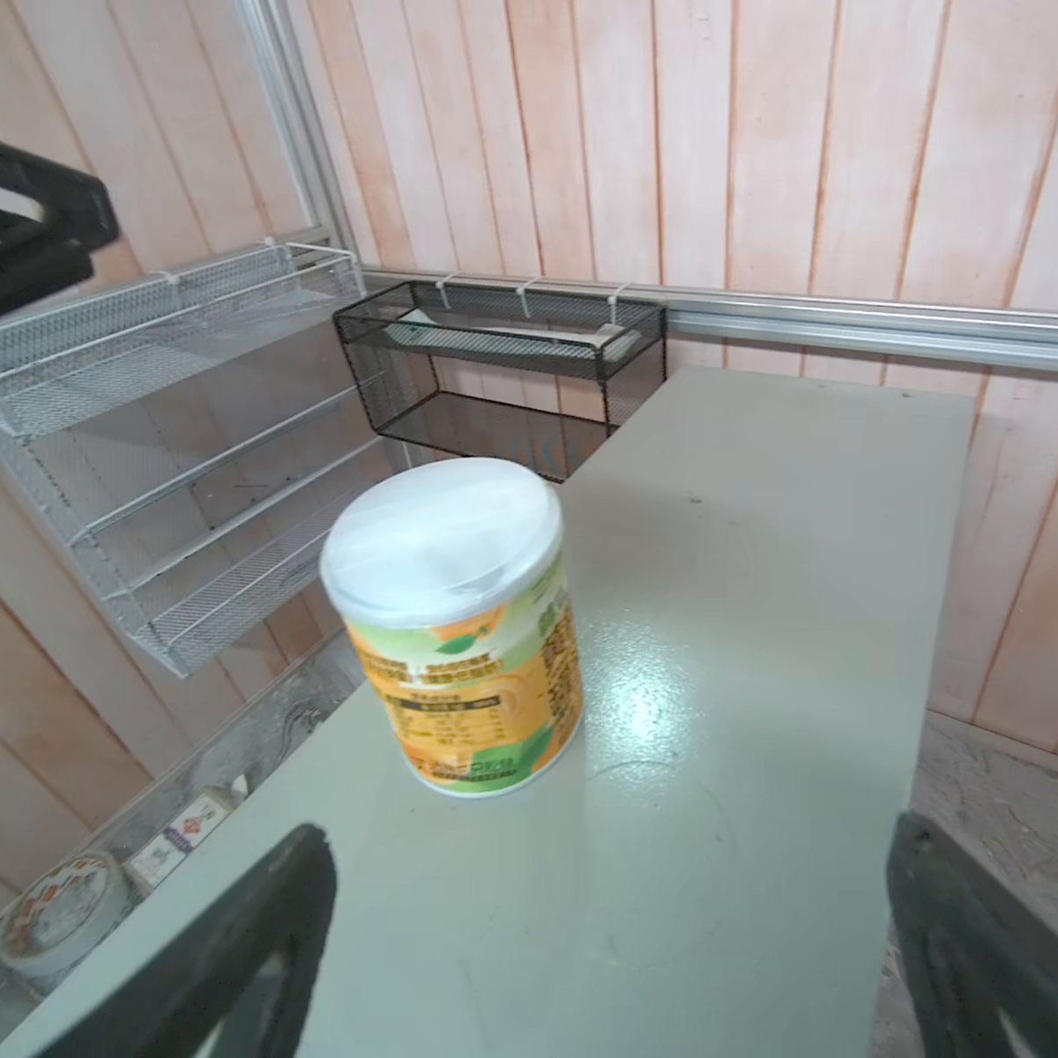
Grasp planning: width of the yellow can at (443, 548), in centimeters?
6.5
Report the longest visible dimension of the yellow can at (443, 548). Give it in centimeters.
10.8
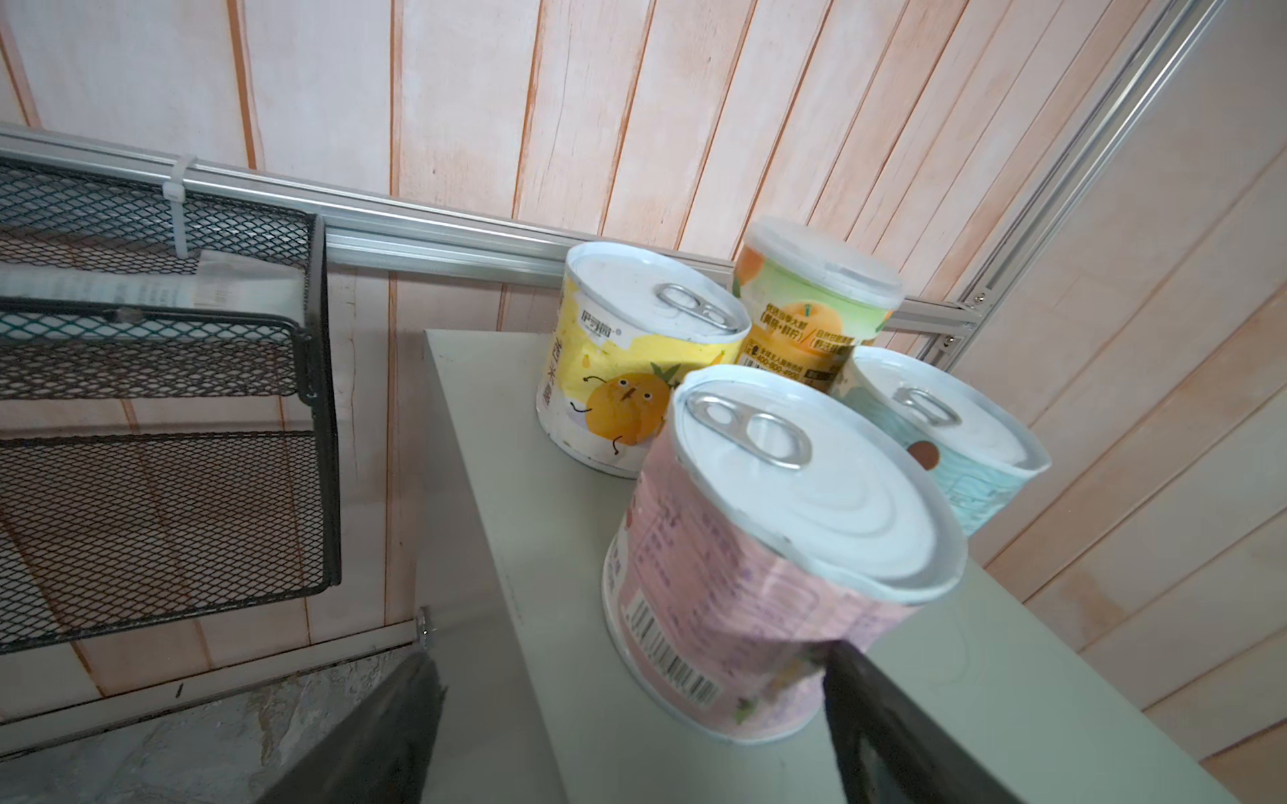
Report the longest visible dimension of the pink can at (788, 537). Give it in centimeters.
9.3
